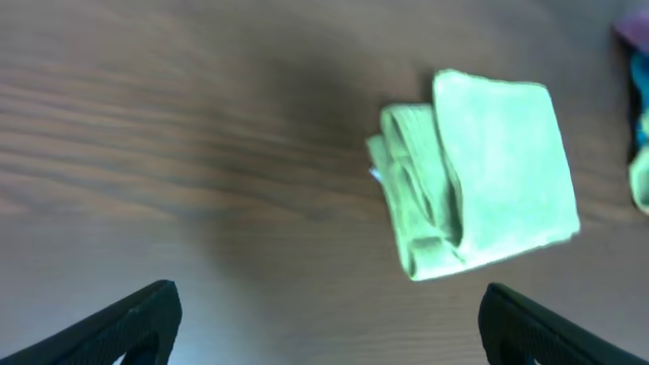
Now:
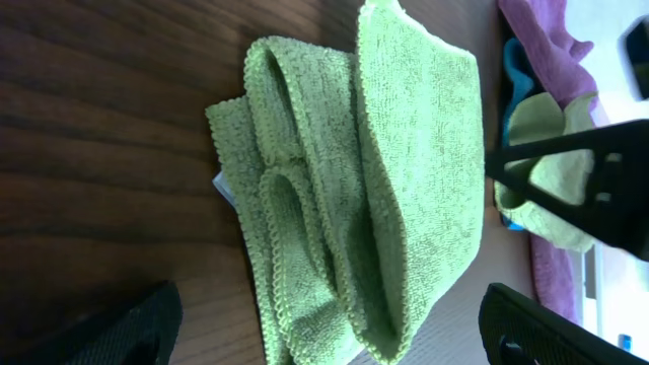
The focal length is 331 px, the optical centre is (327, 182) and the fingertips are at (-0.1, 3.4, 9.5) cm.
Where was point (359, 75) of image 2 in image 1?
[437, 117]
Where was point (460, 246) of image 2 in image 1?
[538, 212]
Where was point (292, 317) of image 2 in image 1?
[411, 237]
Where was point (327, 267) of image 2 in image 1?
[427, 210]
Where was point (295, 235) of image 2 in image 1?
[409, 194]
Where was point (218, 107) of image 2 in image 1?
[371, 139]
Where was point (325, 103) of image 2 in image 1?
[420, 133]
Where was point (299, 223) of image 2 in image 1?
[411, 189]
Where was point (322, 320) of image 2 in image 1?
[429, 241]
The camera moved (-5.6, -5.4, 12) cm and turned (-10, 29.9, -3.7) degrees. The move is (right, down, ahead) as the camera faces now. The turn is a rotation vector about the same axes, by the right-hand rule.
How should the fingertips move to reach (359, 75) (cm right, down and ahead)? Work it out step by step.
In image 1: (437, 117)
Lens distortion: small
With the camera's turn undone = (437, 117) rotated by (10, -29.9, 3.7) degrees = (266, 58)
Disparity in x = 266 - 359 = -93 px
Pixels from centre = 266 - 327 = -61 px
Depth = (focal length * move right - pixels from centre * move ahead) / disparity = (331 * (-5.6) - (-61) * 12) / (-93) = (-1853.6 - (-732)) / (-93) = -1121.6 / (-93) = 12.1 cm
Right of the camera = (x - centre x) * depth / focal length = (359 - 327) * 12.1 / 331 = 1.2 cm
Down from the camera = (y - centre y) * depth / focal length = (75 - 182) * 12.1 / 331 = -3.9 cm
Offset = (right, down, depth) - fingertips = (1.2, -3.9, 12.1) - (-0.1, 3.4, 9.5) = (1.3, -7.3, 2.6) cm
Between the fingers? no
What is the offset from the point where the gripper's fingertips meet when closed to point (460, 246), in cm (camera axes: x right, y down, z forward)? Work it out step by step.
In image 1: (538, 212)
Lens distortion: small
With the camera's turn undone = (538, 212) rotated by (10, -29.9, 3.7) degrees = (341, 159)
Disparity in x = 341 - 460 = -119 px
Pixels from centre = 341 - 327 = 14 px
Depth = (focal length * move right - pixels from centre * move ahead) / disparity = (331 * (-5.6) - 14 * 12) / (-119) = (-1853.6 - 168) / (-119) = -2021.6 / (-119) = 17.0 cm
Right of the camera = (x - centre x) * depth / focal length = (460 - 327) * 17.0 / 331 = 6.8 cm
Down from the camera = (y - centre y) * depth / focal length = (246 - 182) * 17.0 / 331 = 3.3 cm
Offset = (right, down, depth) - fingertips = (6.8, 3.3, 17.0) - (-0.1, 3.4, 9.5) = (6.9, -0.1, 7.5) cm
Between the fingers? no
